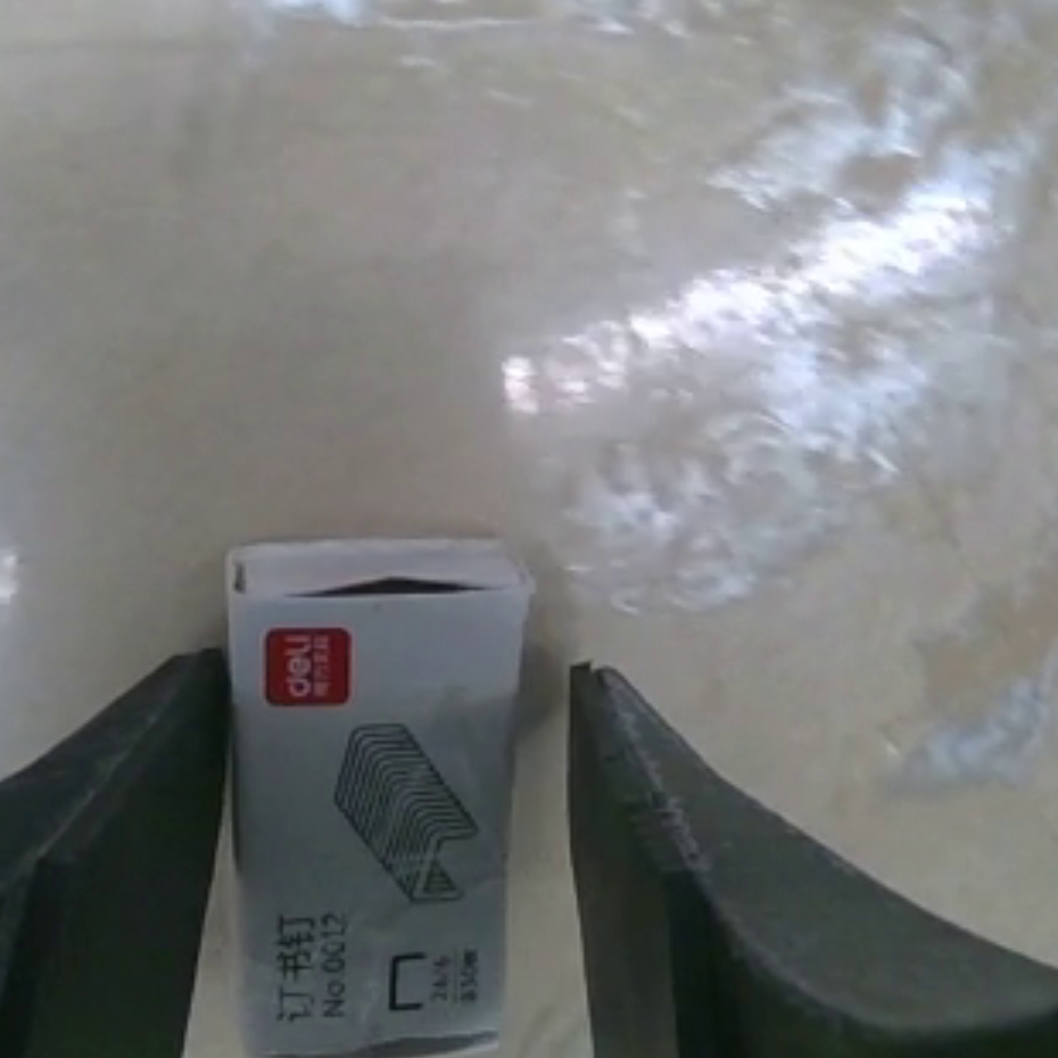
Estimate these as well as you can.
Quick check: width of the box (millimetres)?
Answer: 29 mm
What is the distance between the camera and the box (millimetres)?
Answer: 136 mm
